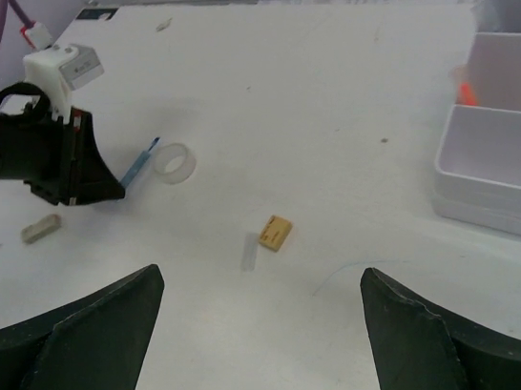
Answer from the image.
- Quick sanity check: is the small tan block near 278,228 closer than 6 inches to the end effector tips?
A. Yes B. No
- B
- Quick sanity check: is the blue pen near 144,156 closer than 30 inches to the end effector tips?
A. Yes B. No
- A
